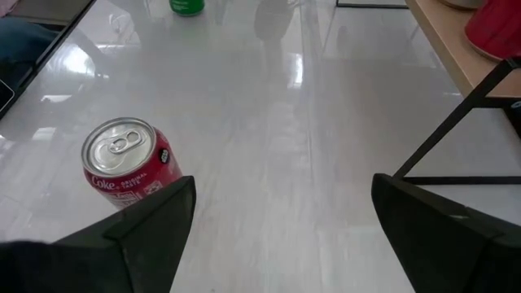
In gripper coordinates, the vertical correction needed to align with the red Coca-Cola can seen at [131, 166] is 0.024 meters down.
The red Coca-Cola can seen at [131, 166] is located 0.131 meters from the end effector's fingertips.
